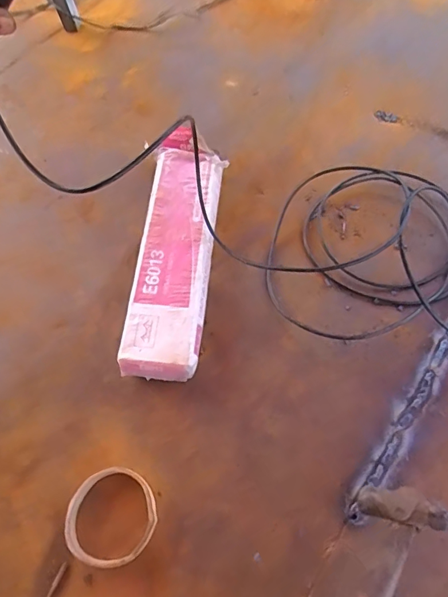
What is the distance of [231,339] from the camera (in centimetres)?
53.6

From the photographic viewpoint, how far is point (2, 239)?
0.597 m

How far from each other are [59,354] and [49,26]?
0.585 metres

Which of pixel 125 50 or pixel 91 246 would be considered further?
pixel 125 50

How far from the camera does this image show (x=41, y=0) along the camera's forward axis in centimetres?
76.9

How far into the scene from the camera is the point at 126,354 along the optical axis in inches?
19.31

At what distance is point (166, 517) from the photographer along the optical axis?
460mm

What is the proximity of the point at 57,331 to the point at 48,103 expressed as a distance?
38.0 centimetres

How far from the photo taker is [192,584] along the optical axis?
0.435 meters

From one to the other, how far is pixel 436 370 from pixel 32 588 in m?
0.480

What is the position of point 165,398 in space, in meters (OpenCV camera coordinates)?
(-0.067, 0.114, 0.512)

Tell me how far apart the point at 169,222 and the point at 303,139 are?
27.2 centimetres

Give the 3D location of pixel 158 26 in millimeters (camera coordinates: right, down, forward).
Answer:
(-114, -473, 781)

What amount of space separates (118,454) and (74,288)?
212 mm

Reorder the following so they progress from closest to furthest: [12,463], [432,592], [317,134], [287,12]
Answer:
[432,592]
[12,463]
[317,134]
[287,12]

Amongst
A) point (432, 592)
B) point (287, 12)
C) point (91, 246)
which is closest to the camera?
point (432, 592)

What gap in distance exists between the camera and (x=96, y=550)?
0.454 metres

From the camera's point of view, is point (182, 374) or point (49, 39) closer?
point (182, 374)

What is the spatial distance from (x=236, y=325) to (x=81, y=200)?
28.3 centimetres

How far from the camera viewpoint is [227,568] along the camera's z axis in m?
0.441

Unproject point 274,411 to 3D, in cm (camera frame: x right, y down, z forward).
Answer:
(5.6, 12.4, 49.4)

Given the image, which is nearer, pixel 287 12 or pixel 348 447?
pixel 348 447

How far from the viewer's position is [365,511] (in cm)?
43.1
